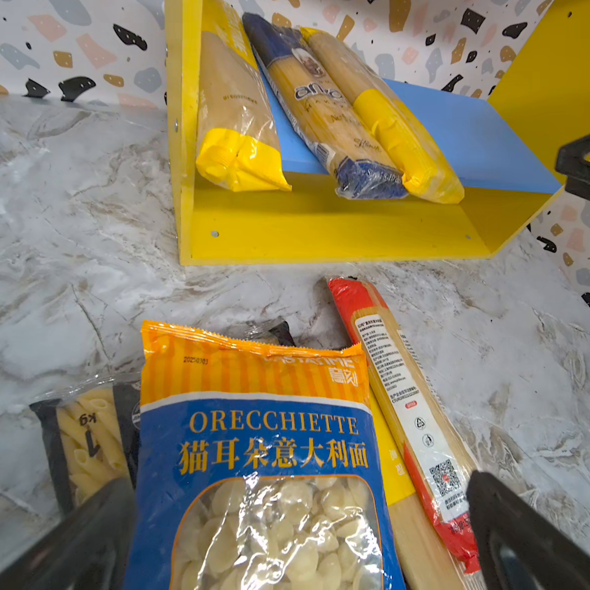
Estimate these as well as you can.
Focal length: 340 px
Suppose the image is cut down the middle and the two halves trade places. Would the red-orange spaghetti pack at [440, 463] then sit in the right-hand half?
no
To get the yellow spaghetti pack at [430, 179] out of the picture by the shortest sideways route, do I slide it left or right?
right
